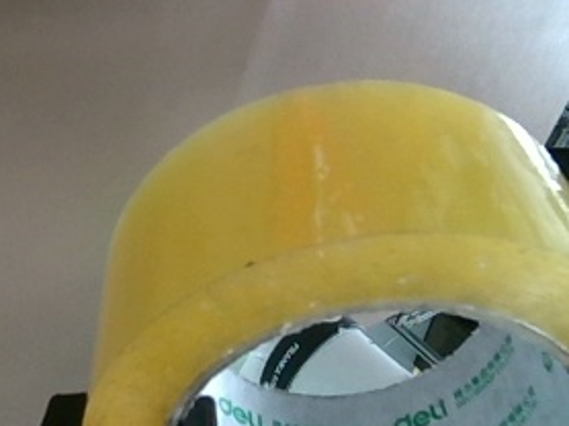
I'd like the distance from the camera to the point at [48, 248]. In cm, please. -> 70
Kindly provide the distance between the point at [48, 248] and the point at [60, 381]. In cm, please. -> 20
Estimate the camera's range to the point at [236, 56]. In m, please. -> 0.72
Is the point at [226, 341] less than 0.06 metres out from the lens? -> No.
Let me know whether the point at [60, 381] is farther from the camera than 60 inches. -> No.
